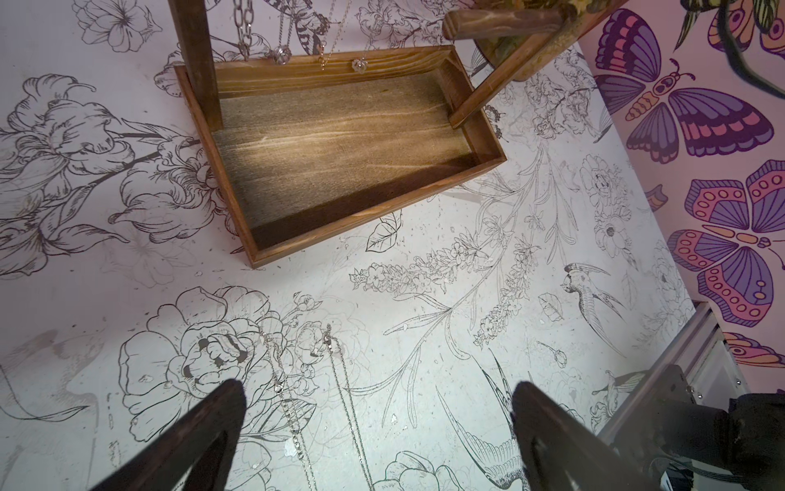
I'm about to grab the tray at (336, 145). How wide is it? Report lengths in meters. 0.150 m
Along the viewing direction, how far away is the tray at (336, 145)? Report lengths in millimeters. 283 mm
